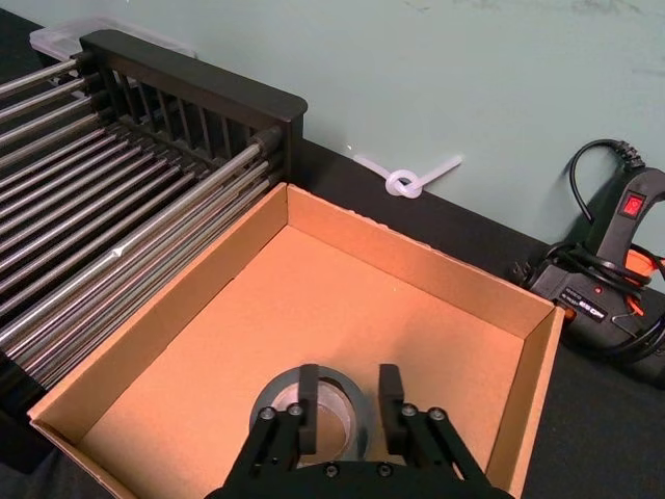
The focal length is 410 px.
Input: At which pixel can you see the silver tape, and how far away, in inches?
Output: (x=360, y=410), 7.9 inches
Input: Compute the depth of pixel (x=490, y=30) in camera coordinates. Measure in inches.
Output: 9.9 inches
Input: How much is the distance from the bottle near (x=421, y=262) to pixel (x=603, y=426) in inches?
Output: I'd need a view that shows the bottle, and this one doesn't.
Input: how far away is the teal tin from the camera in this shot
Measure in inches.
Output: I can't tell, because I don't see any teal tin.
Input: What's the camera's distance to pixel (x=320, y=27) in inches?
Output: 12.6 inches
